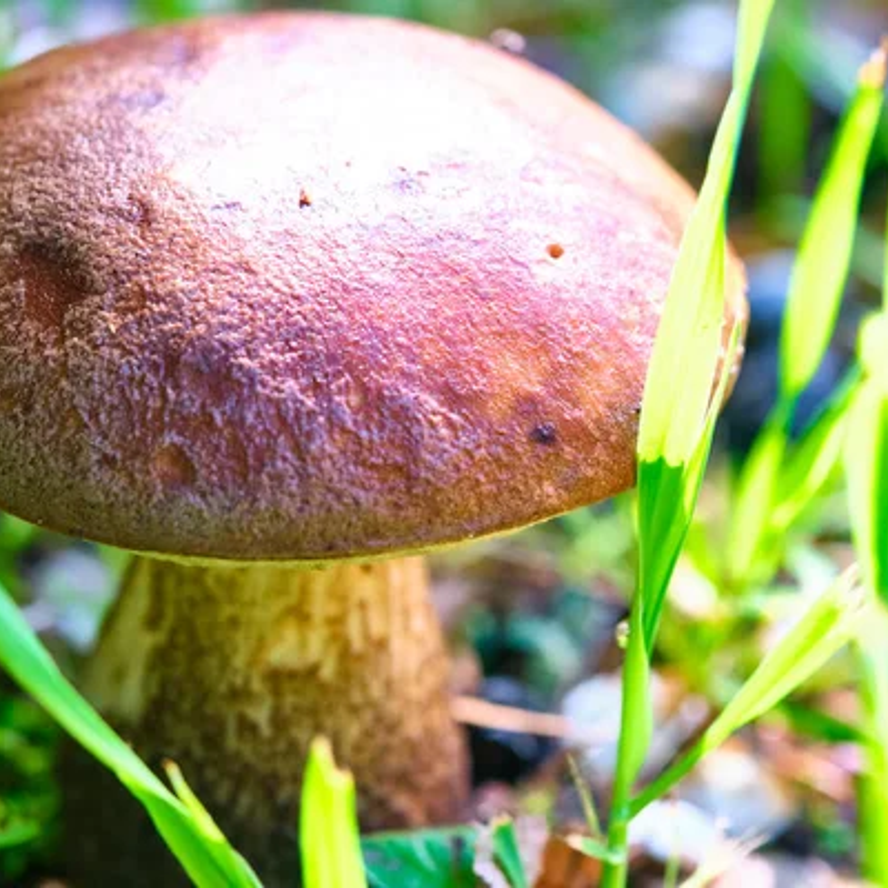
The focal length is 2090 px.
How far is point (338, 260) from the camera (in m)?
0.212
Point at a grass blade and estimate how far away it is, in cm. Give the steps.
Location: (806, 309)
Edge pixels: (735, 580), (882, 47)
Size in the image = √((882 - 735)² + (580 - 47)²) = 553 px
Real size ≈ 6.7 cm
Distance = focal length · real size / size in the image = 2090 · 6.7 / 553 = 25.3 cm
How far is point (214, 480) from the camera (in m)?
0.205
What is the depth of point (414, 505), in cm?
20.6
